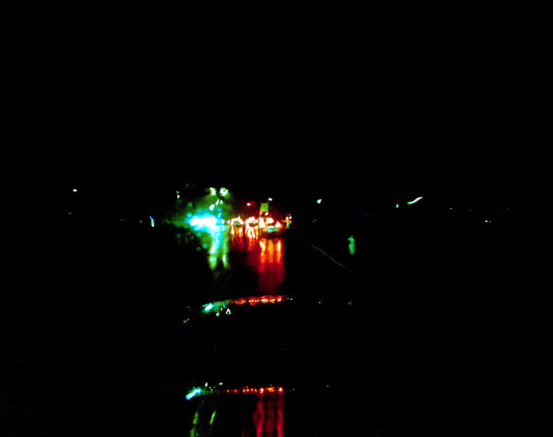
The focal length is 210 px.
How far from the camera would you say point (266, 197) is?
6782 cm

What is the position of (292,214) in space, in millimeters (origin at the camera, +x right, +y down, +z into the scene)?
(3983, -900, 70093)

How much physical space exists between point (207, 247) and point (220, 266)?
4.87 meters

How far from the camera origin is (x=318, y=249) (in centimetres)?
981

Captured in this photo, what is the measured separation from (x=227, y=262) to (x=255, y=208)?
2406 inches

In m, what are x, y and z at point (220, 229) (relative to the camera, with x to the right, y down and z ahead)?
(-17.61, 3.45, 61.21)

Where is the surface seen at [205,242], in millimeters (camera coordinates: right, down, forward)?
(-4810, 1586, 13385)

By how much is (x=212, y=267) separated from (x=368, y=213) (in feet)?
33.7

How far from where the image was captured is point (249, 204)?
6637cm

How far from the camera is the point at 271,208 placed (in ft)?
224

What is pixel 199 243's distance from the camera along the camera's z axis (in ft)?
41.7

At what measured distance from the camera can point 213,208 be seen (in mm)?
60196

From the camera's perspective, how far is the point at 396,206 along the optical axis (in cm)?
985

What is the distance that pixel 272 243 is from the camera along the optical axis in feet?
54.6

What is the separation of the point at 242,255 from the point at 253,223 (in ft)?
110

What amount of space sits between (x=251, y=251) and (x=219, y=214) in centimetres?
5406

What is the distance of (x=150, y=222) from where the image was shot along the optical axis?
59794mm
